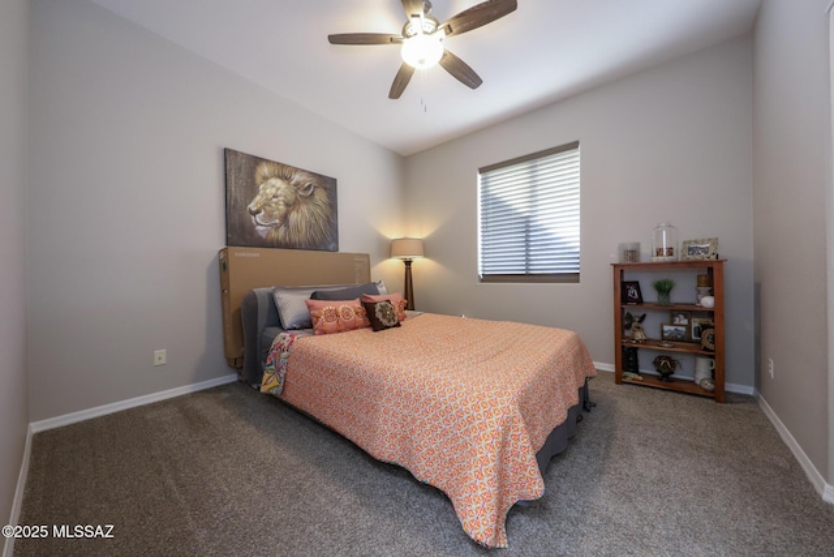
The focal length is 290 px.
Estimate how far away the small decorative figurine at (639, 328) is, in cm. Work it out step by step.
Endpoints: (642, 313), (642, 342)
True size ≈ 25.3 cm
Apparent size = 342 - 313 = 29 px
Depth = focal length × true size / apparent size = 290 × 25.3 / 29 = 253.0 cm
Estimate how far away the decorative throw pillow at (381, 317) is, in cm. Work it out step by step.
Endpoints: (376, 300), (386, 329)
True size ≈ 24.6 cm
Apparent size = √((386 - 376)² + (329 - 300)²) = 31 px
Depth = focal length × true size / apparent size = 290 × 24.6 / 31 = 230.1 cm
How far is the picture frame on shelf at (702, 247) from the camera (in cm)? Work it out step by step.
Endpoints: (680, 250), (718, 249)
True size ≈ 29.3 cm
Apparent size = √((718 - 680)² + (250 - 249)²) = 38 px
Depth = focal length × true size / apparent size = 290 × 29.3 / 38 = 223.6 cm
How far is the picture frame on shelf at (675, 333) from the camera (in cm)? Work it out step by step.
Endpoints: (660, 331), (687, 333)
True size ≈ 23.0 cm
Apparent size = √((687 - 660)² + (333 - 331)²) = 27 px
Depth = focal length × true size / apparent size = 290 × 23.0 / 27 = 247.0 cm
